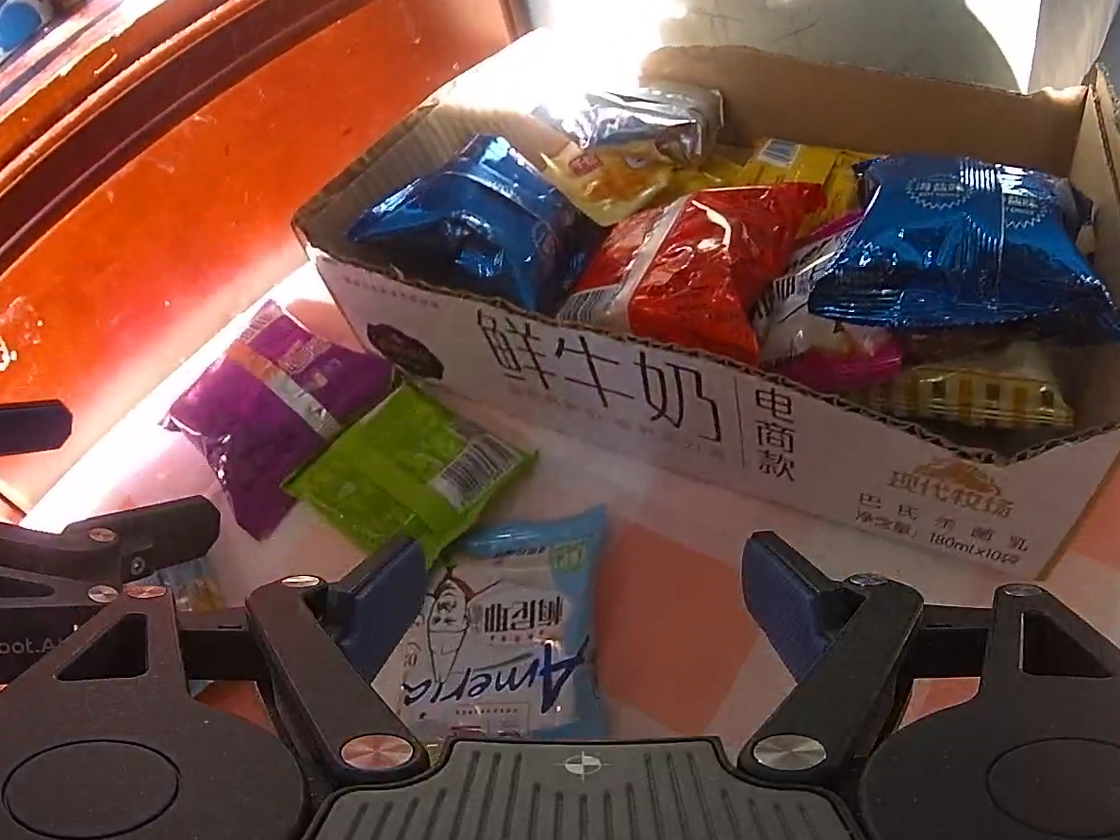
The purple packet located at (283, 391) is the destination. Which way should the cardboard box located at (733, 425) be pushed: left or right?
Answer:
left
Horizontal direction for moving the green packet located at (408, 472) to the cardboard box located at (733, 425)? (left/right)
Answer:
right
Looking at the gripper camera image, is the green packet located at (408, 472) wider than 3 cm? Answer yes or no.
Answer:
Yes
